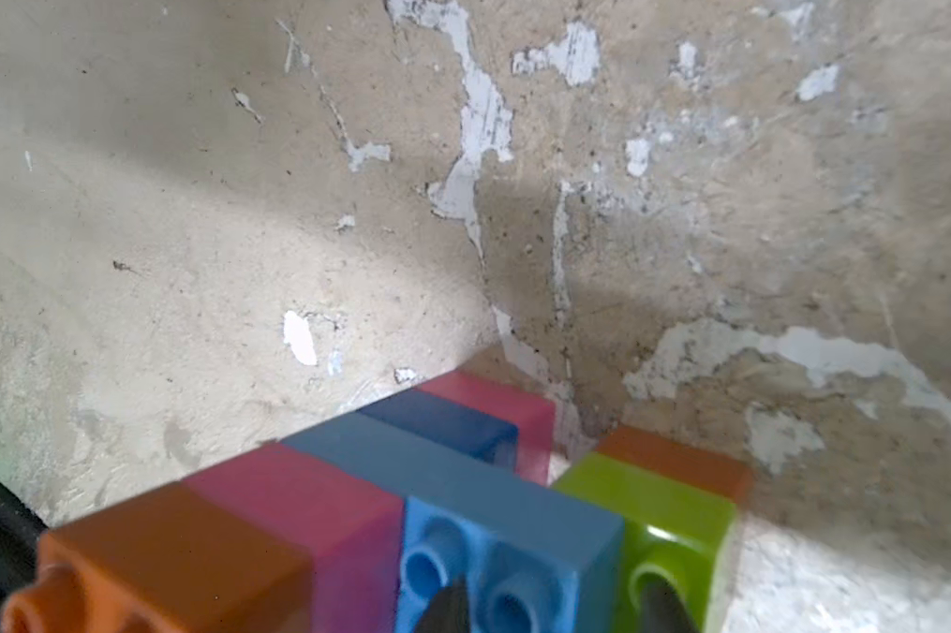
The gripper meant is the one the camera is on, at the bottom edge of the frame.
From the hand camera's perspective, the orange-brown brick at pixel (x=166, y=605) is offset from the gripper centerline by 0.020m up.
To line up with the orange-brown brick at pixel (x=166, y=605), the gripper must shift left.
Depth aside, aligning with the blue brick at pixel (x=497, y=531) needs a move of 0.008m left and 0.008m up.
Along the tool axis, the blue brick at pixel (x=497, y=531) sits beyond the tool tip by 0.008m.
